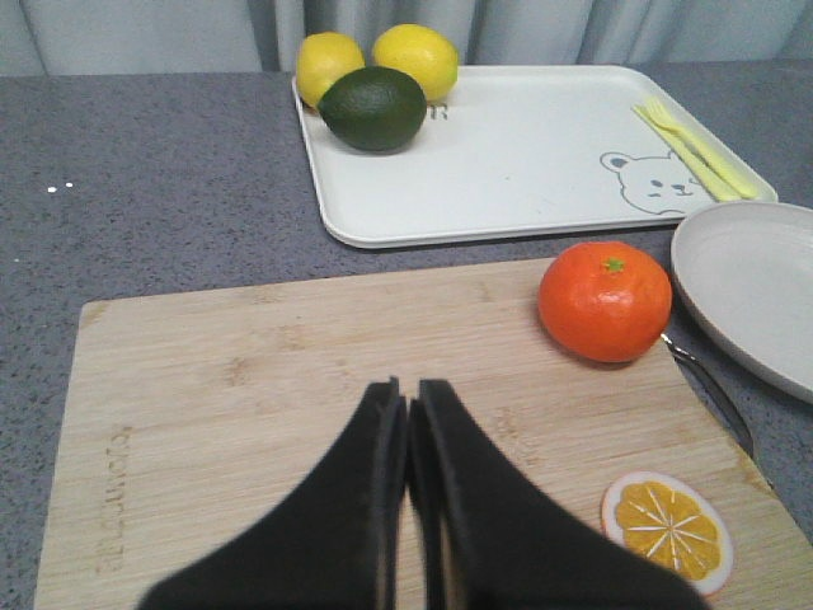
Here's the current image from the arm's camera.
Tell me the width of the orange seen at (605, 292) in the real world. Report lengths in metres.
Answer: Approximately 0.068 m.
